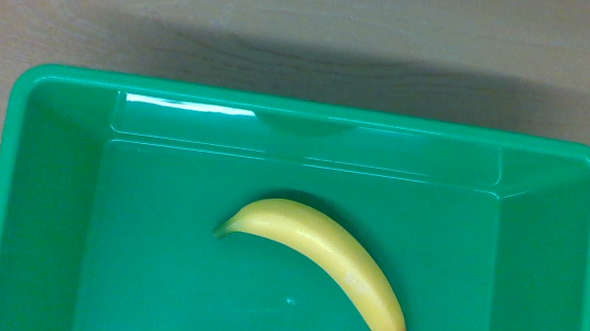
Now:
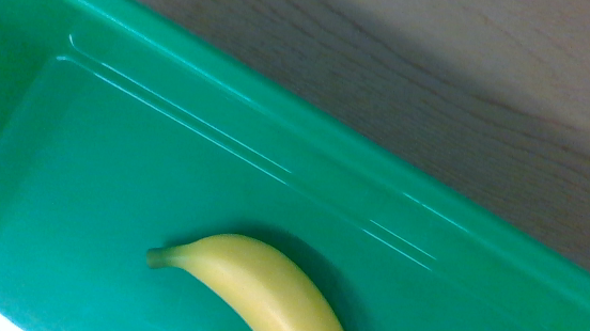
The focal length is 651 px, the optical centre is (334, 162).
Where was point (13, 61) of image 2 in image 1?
[88, 152]
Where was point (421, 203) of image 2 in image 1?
[349, 121]
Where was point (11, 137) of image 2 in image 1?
[100, 200]
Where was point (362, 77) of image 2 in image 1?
[293, 81]
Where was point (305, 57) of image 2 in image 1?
[254, 83]
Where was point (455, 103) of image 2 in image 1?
[353, 74]
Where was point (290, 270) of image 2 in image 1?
[298, 205]
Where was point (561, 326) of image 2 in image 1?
[457, 167]
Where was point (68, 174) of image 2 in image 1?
[144, 208]
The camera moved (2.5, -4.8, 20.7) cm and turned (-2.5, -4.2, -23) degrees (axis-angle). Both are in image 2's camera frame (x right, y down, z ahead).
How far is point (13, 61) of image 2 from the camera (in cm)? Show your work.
Match in image 1: (88, 152)
Lens distortion: small
With the camera's turn undone = (88, 152) rotated by (2.5, 4.2, 23) degrees = (167, 41)
Shift in x = 167 - 13 = 154 px
Pixels from centre = 167 - 334 = -167 px
Depth = (focal length × move right - pixels from centre × move ahead) / shift = (651 × 2.5 - (-167) × 20.7) / 154 = (1627.5 - (-3456.9)) / 154 = 5084.4 / 154 = 33.0 cm
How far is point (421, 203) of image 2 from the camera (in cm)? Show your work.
Match in image 1: (349, 121)
Lens distortion: small
With the camera's turn undone = (349, 121) rotated by (2.5, 4.2, 23) degrees = (416, 112)
Shift in y = 112 - 203 = -91 px
Pixels from centre = 112 - 162 = -50 px
Depth = (focal length × move down - pixels from centre × move ahead) / shift = (651 × (-4.8) - (-50) × 20.7) / (-91) = (-3124.8 - (-1035)) / (-91) = -2089.8 / (-91) = 23.0 cm
